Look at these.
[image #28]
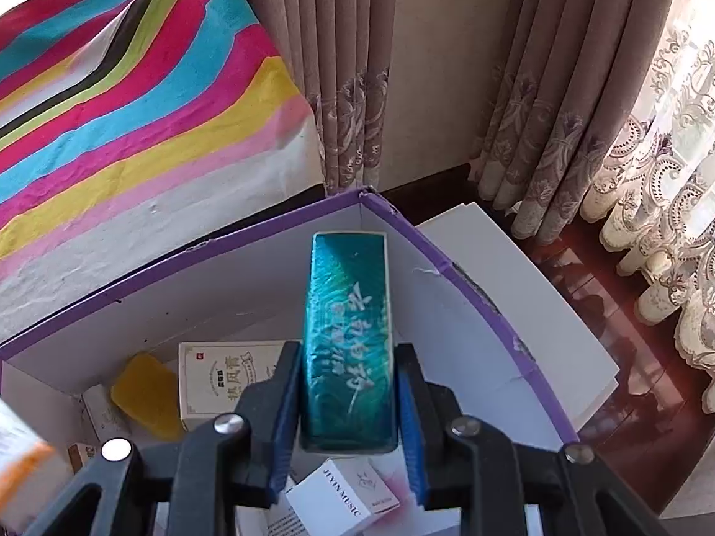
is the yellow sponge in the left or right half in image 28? Left
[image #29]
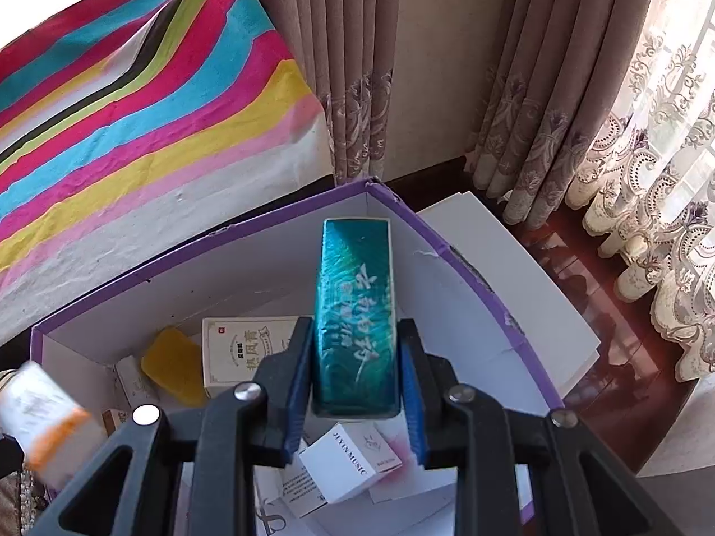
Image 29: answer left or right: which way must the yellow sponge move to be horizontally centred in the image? Right
